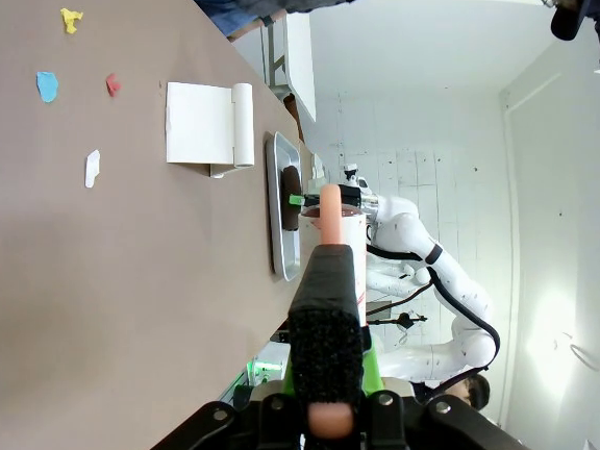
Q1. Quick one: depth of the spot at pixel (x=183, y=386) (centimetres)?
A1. About 42.9 centimetres

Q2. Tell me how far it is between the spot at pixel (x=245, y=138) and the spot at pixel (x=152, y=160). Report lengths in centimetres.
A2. About 12.3 centimetres

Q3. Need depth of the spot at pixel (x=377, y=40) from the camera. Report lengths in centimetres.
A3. About 295.7 centimetres

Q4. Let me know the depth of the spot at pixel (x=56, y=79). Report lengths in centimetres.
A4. About 24.9 centimetres

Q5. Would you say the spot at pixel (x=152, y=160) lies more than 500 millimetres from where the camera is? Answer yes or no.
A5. No

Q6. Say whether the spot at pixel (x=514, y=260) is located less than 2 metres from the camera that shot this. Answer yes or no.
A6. No

